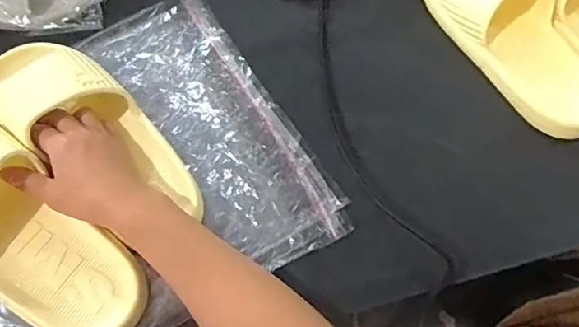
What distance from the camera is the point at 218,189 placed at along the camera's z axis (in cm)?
45.1

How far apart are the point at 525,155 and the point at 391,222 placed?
0.161 meters

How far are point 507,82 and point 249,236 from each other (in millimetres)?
305

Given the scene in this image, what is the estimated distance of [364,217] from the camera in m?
0.446

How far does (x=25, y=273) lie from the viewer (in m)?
0.387

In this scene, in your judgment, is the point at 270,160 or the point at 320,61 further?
the point at 320,61

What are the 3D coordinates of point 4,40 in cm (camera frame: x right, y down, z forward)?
(-31.0, -13.3, 49.2)

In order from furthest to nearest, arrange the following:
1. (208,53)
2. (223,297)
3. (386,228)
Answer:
(208,53), (386,228), (223,297)

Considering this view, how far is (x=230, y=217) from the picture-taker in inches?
17.44

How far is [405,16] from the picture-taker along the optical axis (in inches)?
22.17

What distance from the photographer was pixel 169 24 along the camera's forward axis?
1.694ft

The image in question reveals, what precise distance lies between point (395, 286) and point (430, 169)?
11.8cm

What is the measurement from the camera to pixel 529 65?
1.735 ft

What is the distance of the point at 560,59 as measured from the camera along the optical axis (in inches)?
20.85

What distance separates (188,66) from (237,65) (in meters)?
0.051

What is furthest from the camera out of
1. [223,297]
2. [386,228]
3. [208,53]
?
[208,53]

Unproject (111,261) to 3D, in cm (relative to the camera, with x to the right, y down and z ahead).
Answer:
(-14.7, 8.0, 39.7)

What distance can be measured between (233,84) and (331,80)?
104 mm

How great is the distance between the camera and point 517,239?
0.469 metres

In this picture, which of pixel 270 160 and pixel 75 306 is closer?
pixel 75 306

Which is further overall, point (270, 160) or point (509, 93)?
point (509, 93)

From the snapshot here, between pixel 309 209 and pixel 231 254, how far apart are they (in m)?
0.098

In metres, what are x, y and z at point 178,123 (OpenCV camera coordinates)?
(-0.110, -0.040, 0.478)
